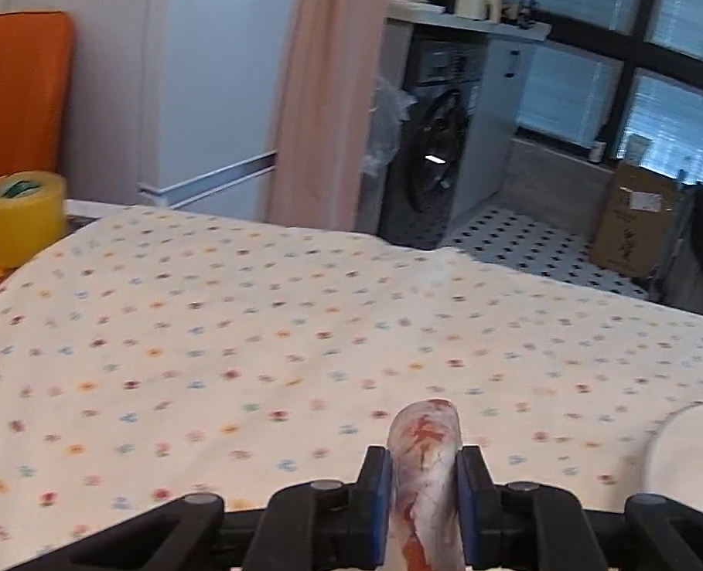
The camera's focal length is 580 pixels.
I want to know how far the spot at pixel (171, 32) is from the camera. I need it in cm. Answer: 81.6
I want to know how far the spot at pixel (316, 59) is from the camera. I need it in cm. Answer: 110.9
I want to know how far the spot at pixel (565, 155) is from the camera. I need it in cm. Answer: 257.9
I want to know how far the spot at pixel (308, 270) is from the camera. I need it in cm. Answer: 44.1
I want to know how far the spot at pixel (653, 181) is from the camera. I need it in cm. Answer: 225.0
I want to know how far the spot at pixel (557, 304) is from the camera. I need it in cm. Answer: 44.5
